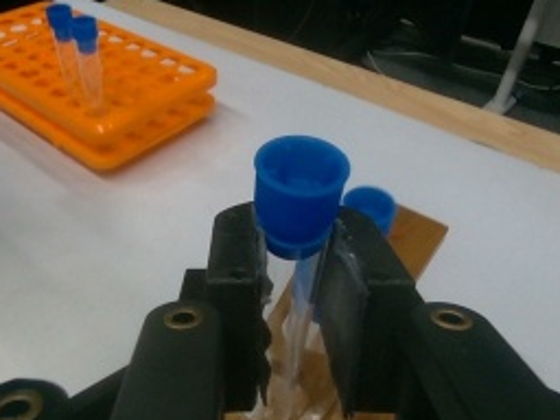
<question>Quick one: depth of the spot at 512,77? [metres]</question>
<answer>About 1.582 meters.</answer>
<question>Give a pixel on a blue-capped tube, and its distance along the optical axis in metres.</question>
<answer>300,193, 0.069 meters</answer>
